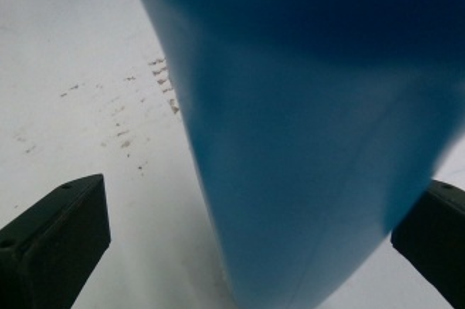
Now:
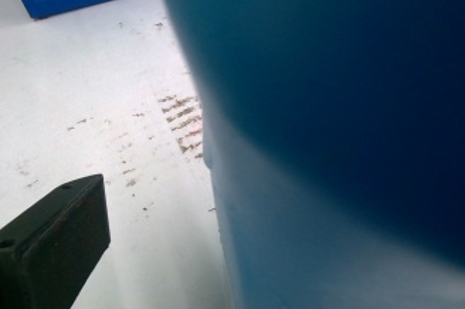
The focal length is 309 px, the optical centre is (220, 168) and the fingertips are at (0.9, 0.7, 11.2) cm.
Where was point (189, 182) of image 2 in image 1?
[181, 140]
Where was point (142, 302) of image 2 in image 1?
[141, 252]
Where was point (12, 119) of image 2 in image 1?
[5, 89]
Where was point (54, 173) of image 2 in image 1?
[50, 138]
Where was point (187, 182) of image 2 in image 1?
[179, 140]
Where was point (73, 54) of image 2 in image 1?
[60, 21]
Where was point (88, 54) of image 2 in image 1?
[76, 20]
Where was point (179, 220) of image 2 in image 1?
[172, 177]
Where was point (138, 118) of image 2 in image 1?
[129, 82]
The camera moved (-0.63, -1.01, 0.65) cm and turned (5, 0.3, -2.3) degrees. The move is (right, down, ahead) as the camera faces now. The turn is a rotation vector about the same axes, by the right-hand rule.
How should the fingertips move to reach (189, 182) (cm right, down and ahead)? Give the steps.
Match in image 1: (181, 140)
Lens distortion: small, but there's too little parallax to triangulate reliably
Estimated depth ≈ 20.0 cm
Right of the camera = (x - centre x) · depth / focal length = (189 - 220) · 20.0 / 309 = -2.0 cm
Down from the camera = (y - centre y) · depth / focal length = (182 - 168) · 20.0 / 309 = 0.9 cm
Offset = (right, down, depth) - fingertips = (-2.0, 0.9, 20.0) - (0.9, 0.7, 11.2) = (-2.9, 0.2, 8.8) cm
If I closed now, would that point be between the fingertips? no
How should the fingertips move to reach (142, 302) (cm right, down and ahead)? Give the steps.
Match in image 1: (141, 252)
Lens distortion: small
Without the rotation = (141, 252) rotated by (-5, -0.3, 2.3) degrees = (133, 278)
Disparity in y = 278 - 302 = -24 px
Pixels from centre = 278 - 168 = 110 px
Depth = (focal length · move down - pixels from centre · move ahead) / disparity = (309 · (-1.01) - 110 · 0.65) / (-24) = (-312.09 - 71.5) / (-24) = -383.59 / (-24) = 16.0 cm
Right of the camera = (x - centre x) · depth / focal length = (142 - 220) · 16.0 / 309 = -4.0 cm
Down from the camera = (y - centre y) · depth / focal length = (302 - 168) · 16.0 / 309 = 6.9 cm
Offset = (right, down, depth) - fingertips = (-4.0, 6.9, 16.0) - (0.9, 0.7, 11.2) = (-4.9, 6.2, 4.8) cm
If I closed now, would that point be between the fingertips? no
